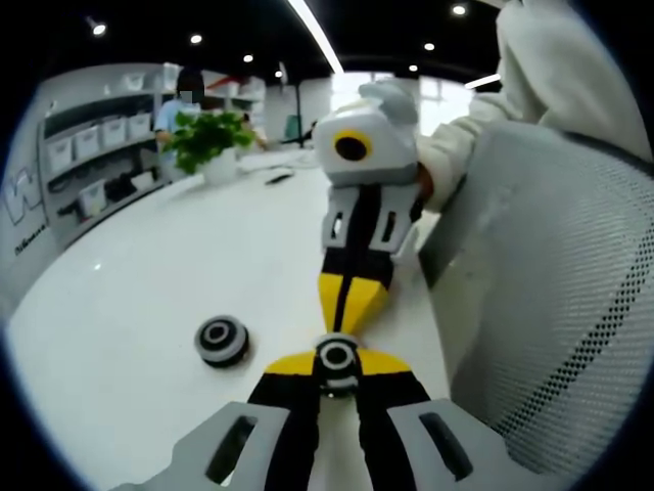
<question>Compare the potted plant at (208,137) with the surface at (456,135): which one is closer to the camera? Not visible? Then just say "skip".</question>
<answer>the surface at (456,135)</answer>
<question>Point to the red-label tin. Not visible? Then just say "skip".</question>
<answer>skip</answer>
